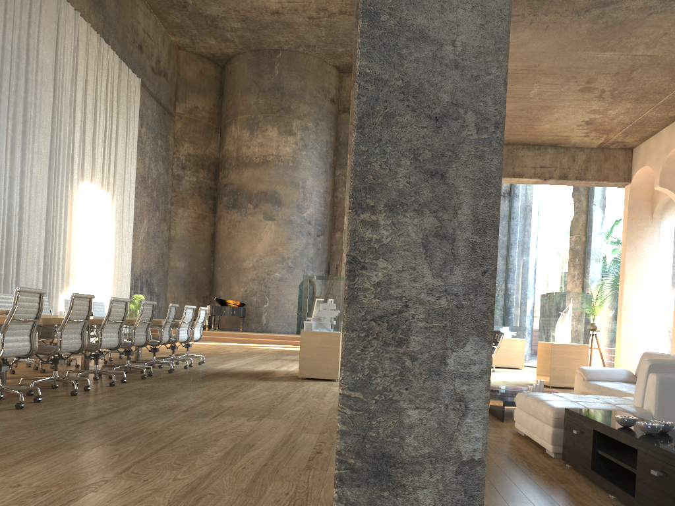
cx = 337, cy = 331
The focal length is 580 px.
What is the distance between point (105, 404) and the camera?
530 centimetres

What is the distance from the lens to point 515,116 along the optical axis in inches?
316

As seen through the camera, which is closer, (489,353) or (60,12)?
(489,353)

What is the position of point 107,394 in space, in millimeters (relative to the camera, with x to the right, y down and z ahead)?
(-2373, 651, 5983)

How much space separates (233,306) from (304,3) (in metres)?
10.9

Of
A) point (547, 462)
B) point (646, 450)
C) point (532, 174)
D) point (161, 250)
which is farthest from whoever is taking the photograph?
point (161, 250)

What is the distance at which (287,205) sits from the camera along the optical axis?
75.6 ft

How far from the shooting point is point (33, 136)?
13558mm

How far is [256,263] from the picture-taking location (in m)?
23.0

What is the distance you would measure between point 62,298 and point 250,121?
11564 mm

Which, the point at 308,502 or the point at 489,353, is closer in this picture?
the point at 489,353

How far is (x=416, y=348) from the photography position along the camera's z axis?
1717 millimetres

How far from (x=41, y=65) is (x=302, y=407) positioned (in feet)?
41.2

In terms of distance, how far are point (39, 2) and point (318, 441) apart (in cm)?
1430

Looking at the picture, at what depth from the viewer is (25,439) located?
375cm

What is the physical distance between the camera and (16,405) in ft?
15.8

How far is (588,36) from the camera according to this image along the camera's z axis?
19.0ft

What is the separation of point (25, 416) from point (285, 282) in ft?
61.6

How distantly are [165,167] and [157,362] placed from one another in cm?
1605

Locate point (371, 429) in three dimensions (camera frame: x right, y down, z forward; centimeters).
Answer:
(10, 29, 173)

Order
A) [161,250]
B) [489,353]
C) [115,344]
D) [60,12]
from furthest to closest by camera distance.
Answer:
1. [161,250]
2. [60,12]
3. [115,344]
4. [489,353]

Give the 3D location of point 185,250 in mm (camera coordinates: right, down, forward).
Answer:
(-6235, -3309, 23771)

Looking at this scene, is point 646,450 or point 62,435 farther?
point 62,435
